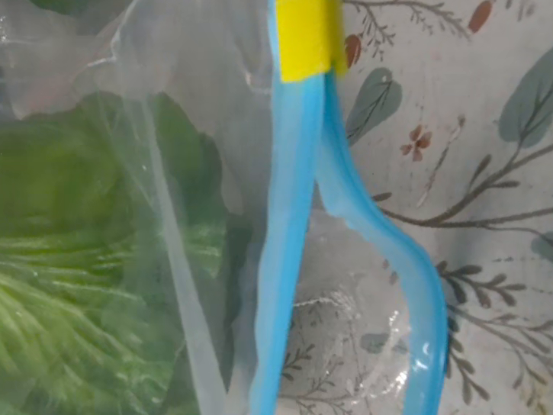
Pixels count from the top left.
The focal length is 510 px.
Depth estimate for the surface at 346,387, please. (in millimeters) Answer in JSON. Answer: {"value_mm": 186}
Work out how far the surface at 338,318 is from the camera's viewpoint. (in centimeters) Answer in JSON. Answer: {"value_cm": 19.3}
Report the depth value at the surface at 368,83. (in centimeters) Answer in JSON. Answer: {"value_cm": 19.5}
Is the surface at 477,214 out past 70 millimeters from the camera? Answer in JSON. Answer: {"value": true}
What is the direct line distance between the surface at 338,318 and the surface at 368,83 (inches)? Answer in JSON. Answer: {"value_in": 3.2}
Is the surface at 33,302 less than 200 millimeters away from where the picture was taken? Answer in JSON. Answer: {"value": true}
